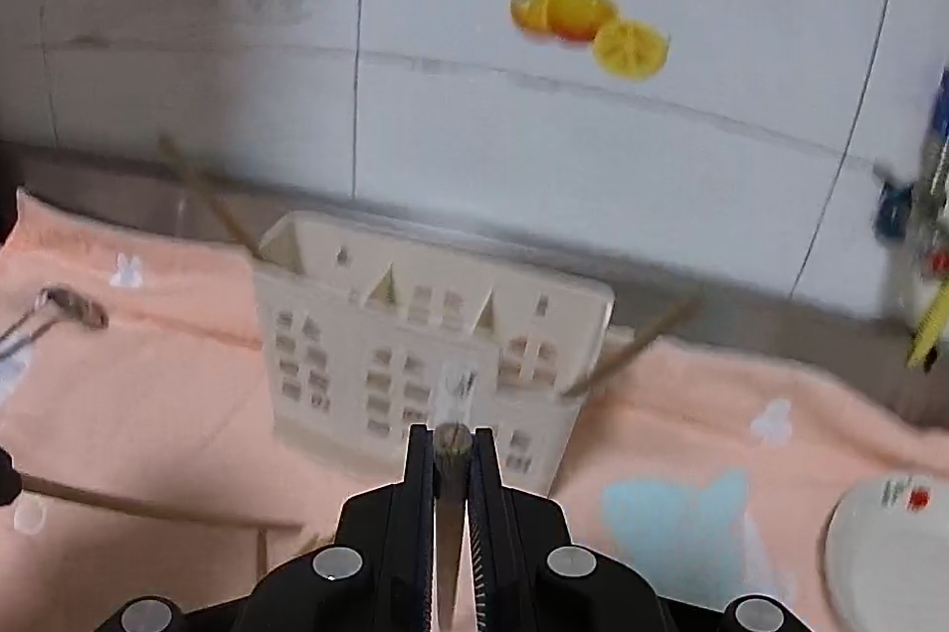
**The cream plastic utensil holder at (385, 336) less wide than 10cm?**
nope

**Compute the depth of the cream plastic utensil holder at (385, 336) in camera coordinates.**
30.8cm.

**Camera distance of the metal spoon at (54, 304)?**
47.2cm.

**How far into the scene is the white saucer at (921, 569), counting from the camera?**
The depth is 30.7cm.

